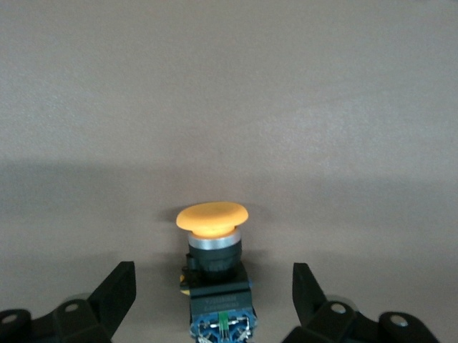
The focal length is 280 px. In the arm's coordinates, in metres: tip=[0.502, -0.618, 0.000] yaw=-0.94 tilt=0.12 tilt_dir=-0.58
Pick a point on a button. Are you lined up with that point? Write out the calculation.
Button: at (218, 282)
Spot straight below the gripper: (213, 279)
Error right in the picture ≈ 0.002 m
Error up in the picture ≈ 0.008 m
Picture right, in the arm's axes = (cos(yaw), sin(yaw)) = (cos(-0.94), sin(-0.94)) = (0.590, -0.808)
Picture up, in the arm's axes = (-sin(yaw), cos(yaw)) = (0.808, 0.590)
Move = error right · picture right + error up · picture up = 0.002 · (0.590, -0.808) + 0.008 · (0.808, 0.590) = (0.008, 0.003) m
Goal = tip + move = (0.502, -0.618) + (0.008, 0.003) = (0.510, -0.615) m
Length of the move = √(0.008² + 0.003²) = 0.009 m
Lined up (within 0.02 m)? 0.009 < 0.02, so yes
